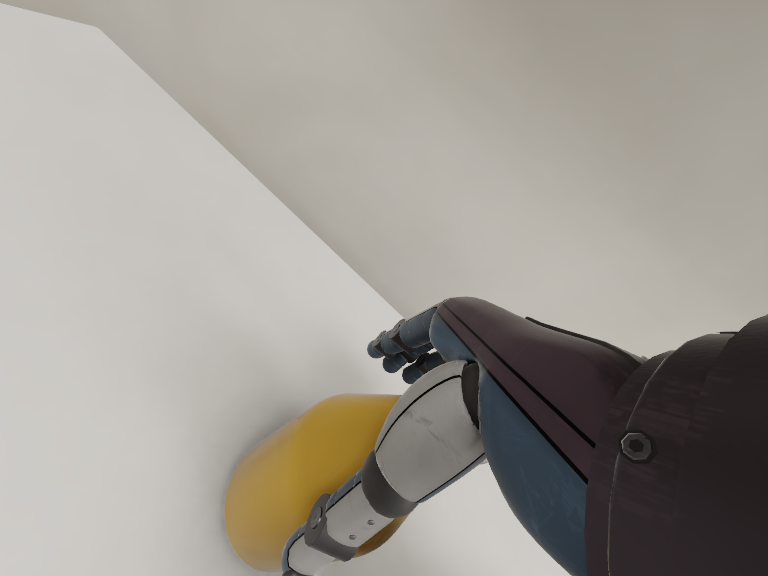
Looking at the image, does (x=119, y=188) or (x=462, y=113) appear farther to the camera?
(x=462, y=113)

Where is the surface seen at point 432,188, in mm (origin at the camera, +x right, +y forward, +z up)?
(84, 502, 171)

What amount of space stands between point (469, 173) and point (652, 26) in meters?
0.255

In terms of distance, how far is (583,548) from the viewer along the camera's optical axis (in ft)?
0.142

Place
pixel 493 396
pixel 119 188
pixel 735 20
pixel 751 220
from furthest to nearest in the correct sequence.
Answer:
pixel 751 220 → pixel 735 20 → pixel 119 188 → pixel 493 396

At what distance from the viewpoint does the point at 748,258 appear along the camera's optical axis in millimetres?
435

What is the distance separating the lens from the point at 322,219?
0.585 meters

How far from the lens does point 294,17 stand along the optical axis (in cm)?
43.5

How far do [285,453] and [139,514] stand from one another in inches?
3.21

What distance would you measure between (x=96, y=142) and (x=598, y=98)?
0.561 metres

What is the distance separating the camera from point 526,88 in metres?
0.406

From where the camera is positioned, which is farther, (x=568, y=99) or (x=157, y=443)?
(x=568, y=99)

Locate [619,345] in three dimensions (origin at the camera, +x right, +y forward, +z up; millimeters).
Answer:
(446, 552, -109)

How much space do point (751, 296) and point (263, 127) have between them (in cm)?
85.3

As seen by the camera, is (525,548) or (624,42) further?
(624,42)

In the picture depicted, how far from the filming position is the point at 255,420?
0.200m

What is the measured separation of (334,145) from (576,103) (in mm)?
367

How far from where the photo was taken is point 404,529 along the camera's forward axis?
0.227m

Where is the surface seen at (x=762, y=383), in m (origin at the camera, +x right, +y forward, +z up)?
(0.038, 0.029, -0.010)

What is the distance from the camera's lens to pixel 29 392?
0.458ft

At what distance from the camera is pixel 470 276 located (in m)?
0.562

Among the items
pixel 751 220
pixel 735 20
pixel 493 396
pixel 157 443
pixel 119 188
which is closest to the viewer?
pixel 493 396

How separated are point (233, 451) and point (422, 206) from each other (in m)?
0.451
